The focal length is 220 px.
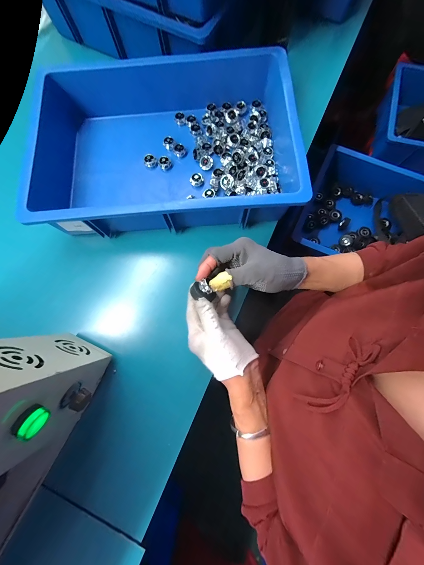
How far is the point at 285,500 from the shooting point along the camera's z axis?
0.222m

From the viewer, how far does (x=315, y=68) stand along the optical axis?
0.490m

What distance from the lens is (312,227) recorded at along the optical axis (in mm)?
639

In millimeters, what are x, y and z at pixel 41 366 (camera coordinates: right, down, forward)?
(-183, 90, 235)

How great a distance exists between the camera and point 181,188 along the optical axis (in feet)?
1.412

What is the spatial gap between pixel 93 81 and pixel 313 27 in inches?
19.98

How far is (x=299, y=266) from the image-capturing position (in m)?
0.327

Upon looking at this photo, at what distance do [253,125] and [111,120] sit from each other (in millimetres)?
304

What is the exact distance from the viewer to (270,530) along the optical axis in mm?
263

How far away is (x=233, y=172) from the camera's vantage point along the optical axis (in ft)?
1.318

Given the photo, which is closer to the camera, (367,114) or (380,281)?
(380,281)

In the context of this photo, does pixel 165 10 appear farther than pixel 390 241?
No

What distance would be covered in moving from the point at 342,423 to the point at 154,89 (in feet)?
2.001

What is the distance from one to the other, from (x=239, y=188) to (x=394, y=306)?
286 millimetres

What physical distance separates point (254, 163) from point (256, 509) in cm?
53.9

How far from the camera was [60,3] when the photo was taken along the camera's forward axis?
1.472 feet

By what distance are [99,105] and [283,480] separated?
2.267ft

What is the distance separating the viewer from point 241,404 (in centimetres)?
29.2

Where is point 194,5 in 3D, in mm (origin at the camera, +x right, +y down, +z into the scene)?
(-28, -448, 352)

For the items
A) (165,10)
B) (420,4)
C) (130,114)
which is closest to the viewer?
(165,10)

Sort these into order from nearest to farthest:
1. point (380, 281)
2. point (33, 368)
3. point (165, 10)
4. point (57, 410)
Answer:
point (33, 368), point (57, 410), point (380, 281), point (165, 10)

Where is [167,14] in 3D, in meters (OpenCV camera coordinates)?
(-0.078, -0.470, 0.383)

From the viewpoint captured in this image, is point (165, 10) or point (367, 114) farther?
point (367, 114)
